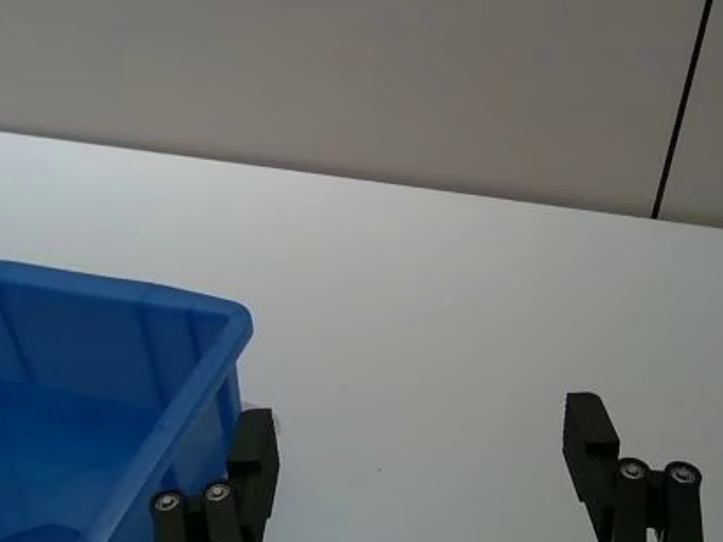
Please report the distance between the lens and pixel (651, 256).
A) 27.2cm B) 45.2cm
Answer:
B
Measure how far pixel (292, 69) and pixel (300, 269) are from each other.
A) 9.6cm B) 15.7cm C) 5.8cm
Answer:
B
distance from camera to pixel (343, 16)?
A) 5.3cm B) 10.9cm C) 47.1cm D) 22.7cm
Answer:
C
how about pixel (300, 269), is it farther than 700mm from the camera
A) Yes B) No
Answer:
B
